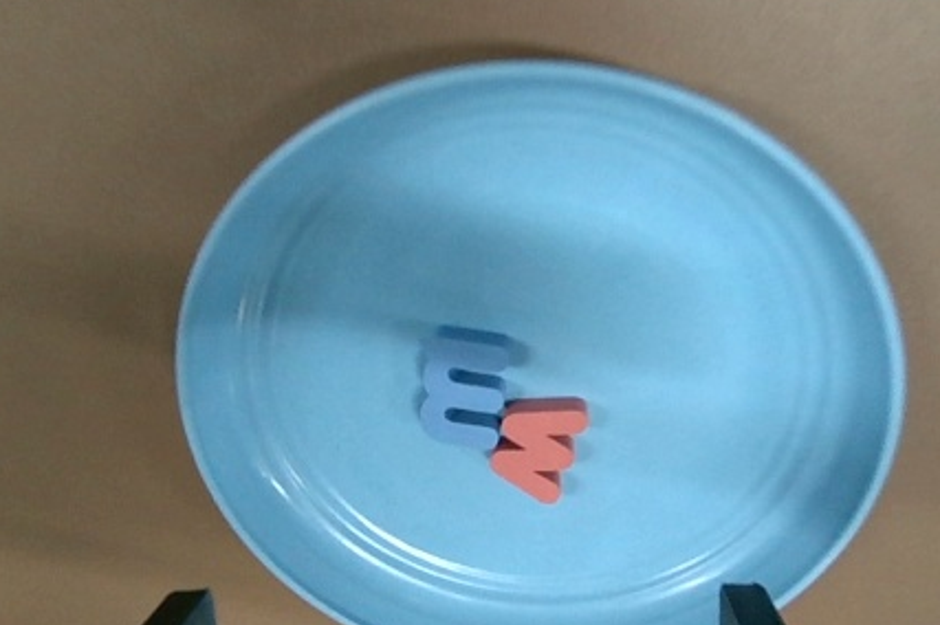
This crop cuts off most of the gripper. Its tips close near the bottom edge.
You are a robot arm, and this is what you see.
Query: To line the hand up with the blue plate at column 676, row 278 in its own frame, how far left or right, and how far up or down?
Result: right by 5.3 centimetres / up by 5.4 centimetres
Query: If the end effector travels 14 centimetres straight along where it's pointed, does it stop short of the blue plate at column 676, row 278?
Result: no
